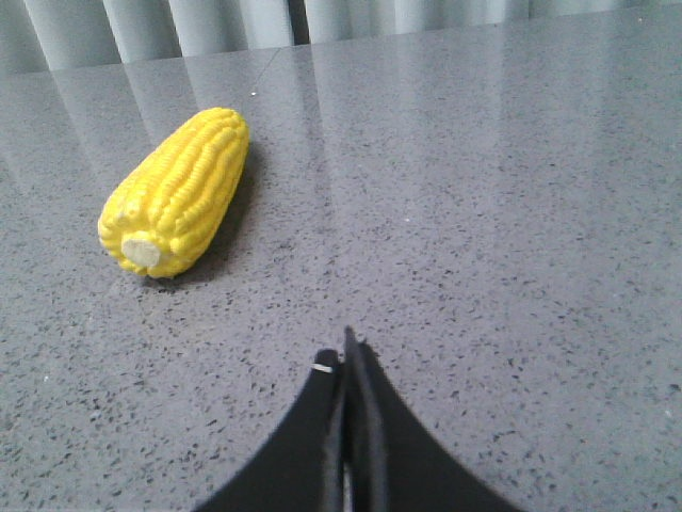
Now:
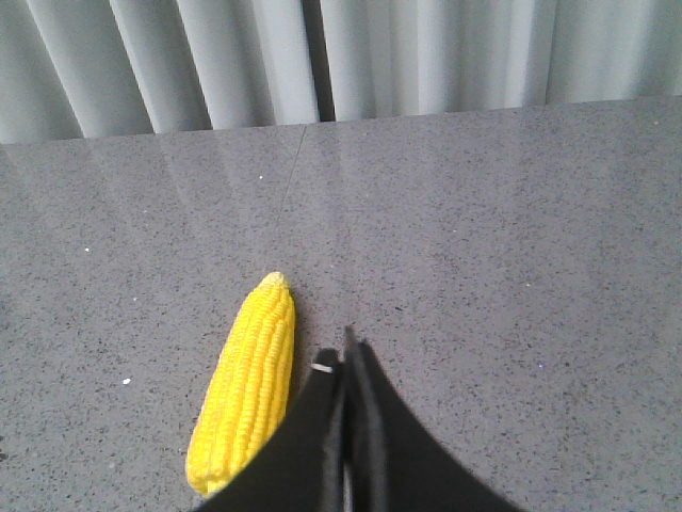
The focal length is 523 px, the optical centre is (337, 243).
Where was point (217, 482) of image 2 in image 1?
[135, 232]
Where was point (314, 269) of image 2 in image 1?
[278, 129]
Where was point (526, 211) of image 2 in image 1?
[510, 79]
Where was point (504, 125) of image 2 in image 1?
[485, 35]
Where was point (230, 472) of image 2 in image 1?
[150, 217]
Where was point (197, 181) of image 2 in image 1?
[161, 88]
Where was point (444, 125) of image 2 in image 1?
[424, 40]
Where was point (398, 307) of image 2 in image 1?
[367, 145]
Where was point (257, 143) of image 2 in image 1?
[228, 64]
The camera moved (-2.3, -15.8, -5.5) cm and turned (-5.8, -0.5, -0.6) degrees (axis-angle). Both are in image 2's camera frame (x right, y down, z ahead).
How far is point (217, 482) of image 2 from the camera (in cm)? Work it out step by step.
In image 1: (135, 232)
Lens distortion: small
With the camera's turn undone = (135, 232) rotated by (5.8, 0.5, 0.6) degrees = (139, 177)
Shift in y = 177 - 482 = -305 px
Pixels from centre = 177 - 243 = -66 px
Depth = (focal length * move down - pixels from centre * move ahead) / shift = (523 * (-15.8) - (-66) * (-5.5)) / (-305) = (-8263.4 - 363) / (-305) = -8626.4 / (-305) = 28.3 cm
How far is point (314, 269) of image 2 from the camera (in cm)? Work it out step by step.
In image 1: (278, 129)
Lens distortion: small
With the camera's turn undone = (278, 129) rotated by (5.8, 0.5, 0.6) degrees = (283, 72)
Shift in y = 72 - 269 = -197 px
Pixels from centre = 72 - 243 = -171 px
Depth = (focal length * move down - pixels from centre * move ahead) / shift = (523 * (-15.8) - (-171) * (-5.5)) / (-197) = (-8263.4 - 940.5) / (-197) = -9203.9 / (-197) = 46.7 cm
